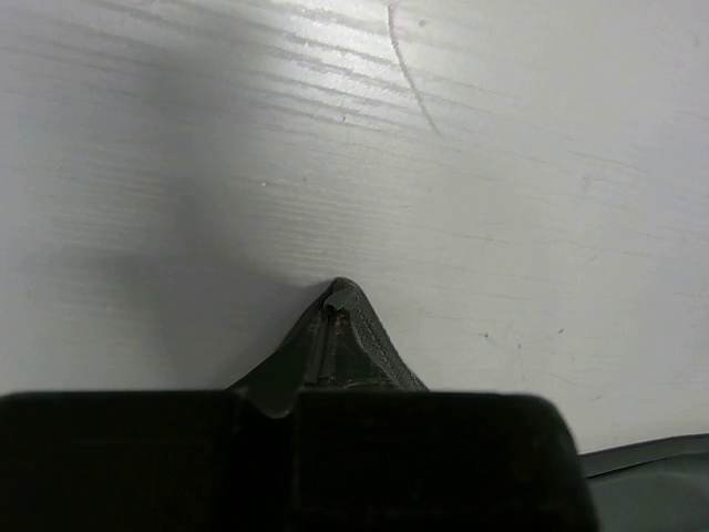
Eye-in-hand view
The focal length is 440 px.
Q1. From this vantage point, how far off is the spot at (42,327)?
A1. 128 mm

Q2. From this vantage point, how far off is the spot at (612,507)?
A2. 255 mm

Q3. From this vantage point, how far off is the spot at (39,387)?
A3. 136 mm

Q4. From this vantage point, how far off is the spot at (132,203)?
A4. 120 mm

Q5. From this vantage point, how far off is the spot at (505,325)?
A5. 175 mm

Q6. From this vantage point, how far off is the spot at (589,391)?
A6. 208 mm

